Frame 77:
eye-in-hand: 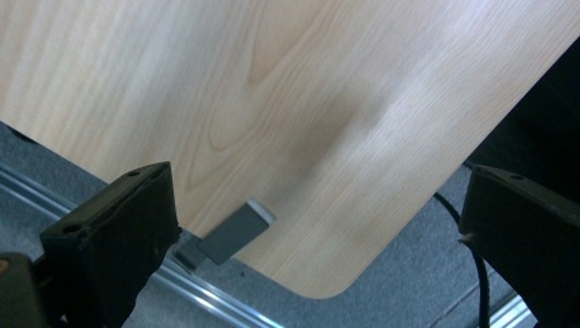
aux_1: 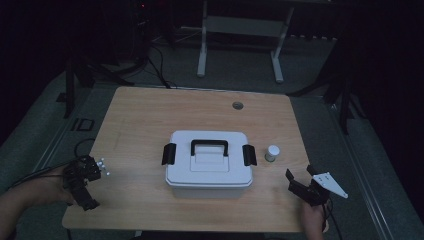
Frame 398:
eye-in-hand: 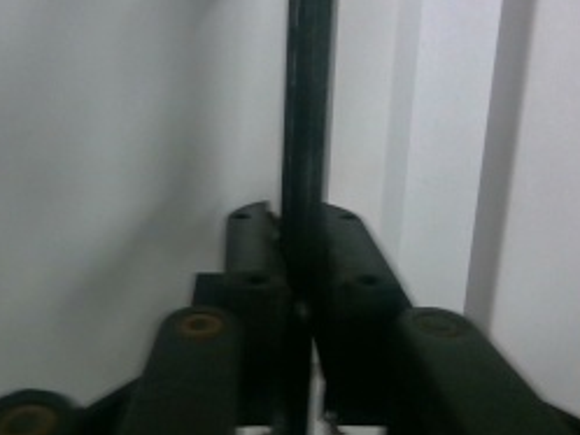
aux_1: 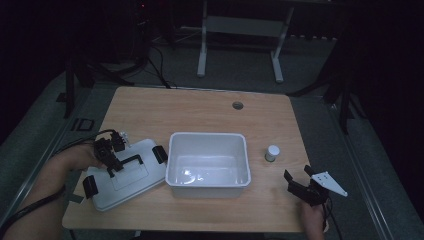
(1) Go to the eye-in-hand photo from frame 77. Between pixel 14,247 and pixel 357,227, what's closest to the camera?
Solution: Pixel 357,227
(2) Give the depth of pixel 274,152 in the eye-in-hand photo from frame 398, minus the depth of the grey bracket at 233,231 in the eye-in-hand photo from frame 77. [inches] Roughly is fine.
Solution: -3 in
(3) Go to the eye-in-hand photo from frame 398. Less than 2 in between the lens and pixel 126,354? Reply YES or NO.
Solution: NO
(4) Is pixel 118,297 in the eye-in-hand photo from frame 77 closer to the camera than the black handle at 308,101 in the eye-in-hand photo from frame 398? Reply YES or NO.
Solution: YES
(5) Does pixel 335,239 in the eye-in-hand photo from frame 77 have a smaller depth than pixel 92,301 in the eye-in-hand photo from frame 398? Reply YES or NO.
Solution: NO
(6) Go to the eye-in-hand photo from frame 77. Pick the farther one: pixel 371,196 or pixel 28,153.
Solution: Pixel 28,153
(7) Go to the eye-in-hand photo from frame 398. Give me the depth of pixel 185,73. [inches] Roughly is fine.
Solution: Around 5 in
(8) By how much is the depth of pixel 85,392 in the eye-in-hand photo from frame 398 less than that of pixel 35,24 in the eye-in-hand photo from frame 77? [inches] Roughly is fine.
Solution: 1 in
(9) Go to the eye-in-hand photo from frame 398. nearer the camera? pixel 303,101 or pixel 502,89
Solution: Pixel 303,101
